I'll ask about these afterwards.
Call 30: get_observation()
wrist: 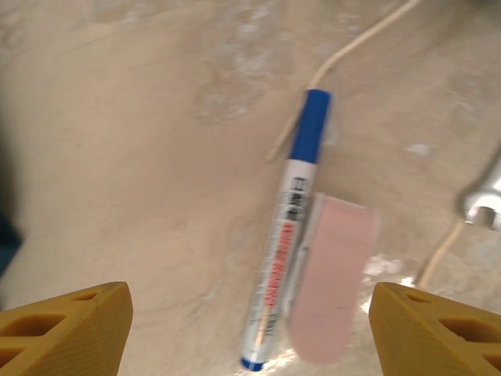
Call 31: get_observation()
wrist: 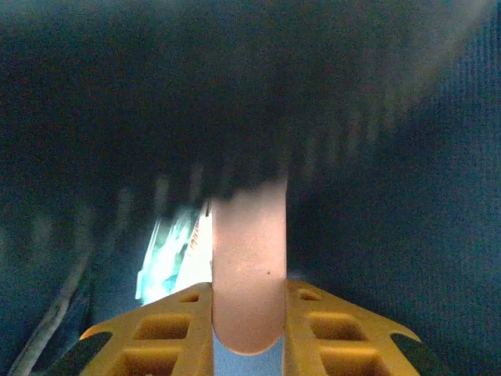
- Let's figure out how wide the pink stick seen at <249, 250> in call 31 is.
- Around 2.1 cm, I'd say.
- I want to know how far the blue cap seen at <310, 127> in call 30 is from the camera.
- About 14.4 cm.
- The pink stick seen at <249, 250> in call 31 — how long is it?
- around 4.6 cm
